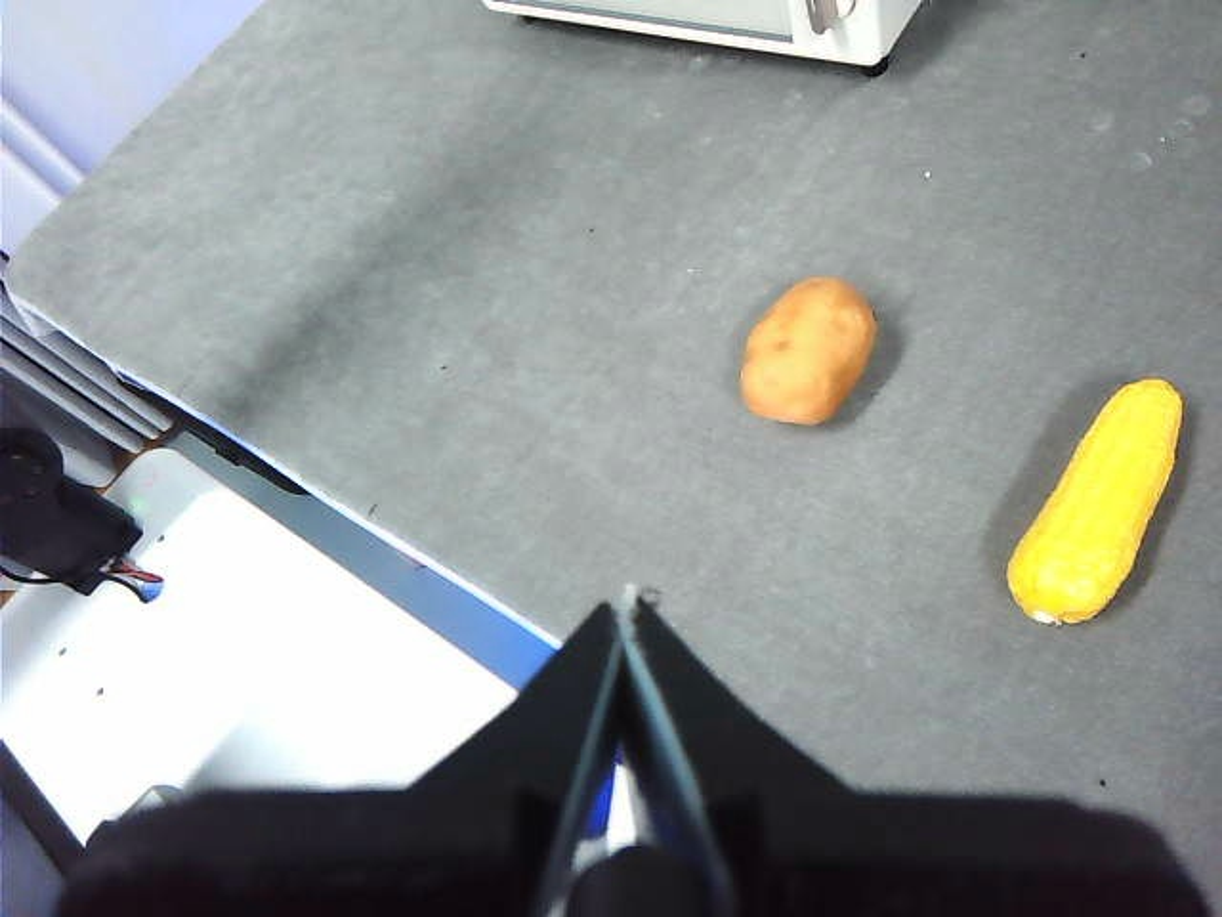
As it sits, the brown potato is 6 cm tall.
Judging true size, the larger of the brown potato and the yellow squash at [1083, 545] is the yellow squash.
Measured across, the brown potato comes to 6 cm.
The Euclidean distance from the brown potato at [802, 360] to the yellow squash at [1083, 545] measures 16 cm.
